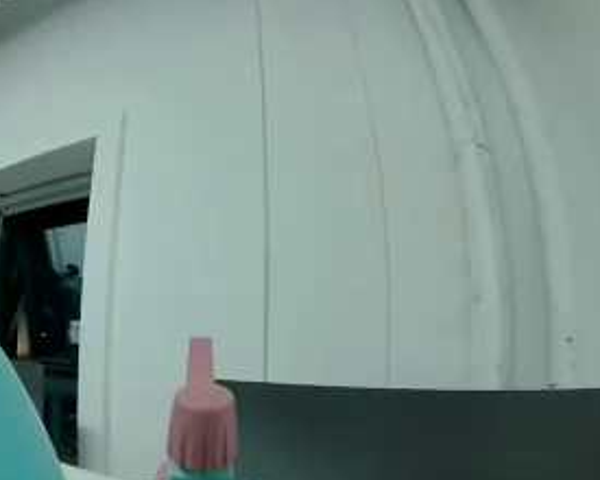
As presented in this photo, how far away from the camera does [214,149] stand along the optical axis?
927 mm

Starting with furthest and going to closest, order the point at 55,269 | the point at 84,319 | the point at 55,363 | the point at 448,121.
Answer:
the point at 55,269
the point at 55,363
the point at 448,121
the point at 84,319

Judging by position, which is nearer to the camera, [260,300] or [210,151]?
[260,300]

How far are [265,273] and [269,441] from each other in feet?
1.38

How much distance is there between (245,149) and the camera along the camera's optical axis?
0.92 meters

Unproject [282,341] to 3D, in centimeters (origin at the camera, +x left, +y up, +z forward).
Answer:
(3.5, -24.3, 77.9)

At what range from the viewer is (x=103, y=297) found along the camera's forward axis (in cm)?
79.4

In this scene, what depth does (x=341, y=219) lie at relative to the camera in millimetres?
863

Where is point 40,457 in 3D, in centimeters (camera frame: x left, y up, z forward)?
(10.5, -8.9, 8.9)

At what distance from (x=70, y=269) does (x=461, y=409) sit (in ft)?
4.68

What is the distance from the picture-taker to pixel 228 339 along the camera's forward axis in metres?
0.78

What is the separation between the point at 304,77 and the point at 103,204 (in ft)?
2.30

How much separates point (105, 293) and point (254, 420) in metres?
0.58

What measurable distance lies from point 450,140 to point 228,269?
69.0 cm

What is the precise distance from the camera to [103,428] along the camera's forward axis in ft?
2.25

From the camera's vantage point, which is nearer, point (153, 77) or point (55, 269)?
point (153, 77)

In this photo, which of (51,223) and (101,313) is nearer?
(101,313)

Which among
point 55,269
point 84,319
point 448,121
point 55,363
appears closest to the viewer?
point 84,319

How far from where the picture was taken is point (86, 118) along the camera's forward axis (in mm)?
989

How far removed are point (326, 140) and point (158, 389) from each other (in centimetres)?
80.4

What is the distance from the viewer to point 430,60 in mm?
943

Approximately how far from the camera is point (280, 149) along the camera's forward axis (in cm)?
92.1

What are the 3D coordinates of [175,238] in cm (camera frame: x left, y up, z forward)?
(33.1, 1.1, 85.5)
